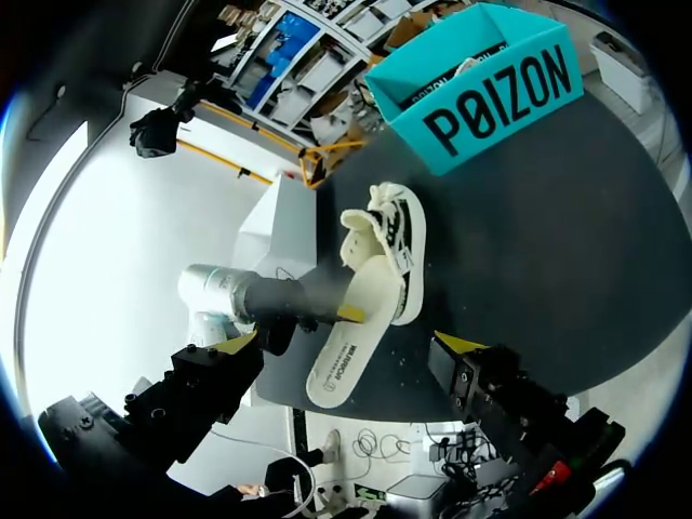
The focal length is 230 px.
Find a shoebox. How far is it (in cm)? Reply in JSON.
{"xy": [450, 114], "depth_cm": 26.8}
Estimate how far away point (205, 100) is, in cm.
139.5
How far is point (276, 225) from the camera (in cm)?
56.9
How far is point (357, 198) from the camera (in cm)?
56.5
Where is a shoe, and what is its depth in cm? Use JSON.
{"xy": [390, 229], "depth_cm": 33.8}
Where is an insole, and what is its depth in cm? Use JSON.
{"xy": [373, 291], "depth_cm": 33.4}
